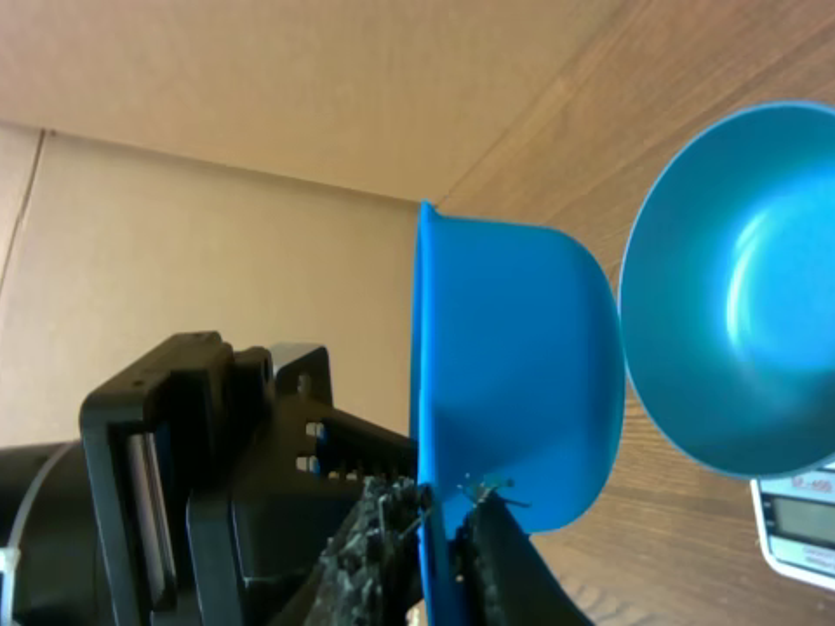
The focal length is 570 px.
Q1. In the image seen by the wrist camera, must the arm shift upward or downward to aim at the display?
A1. Down

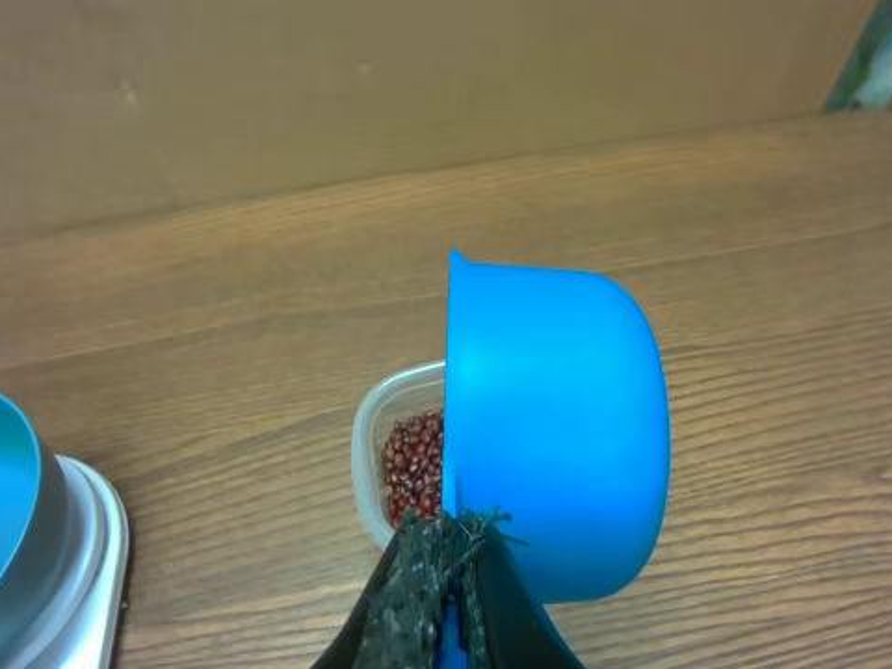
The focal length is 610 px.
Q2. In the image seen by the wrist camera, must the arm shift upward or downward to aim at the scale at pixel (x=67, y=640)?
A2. Down

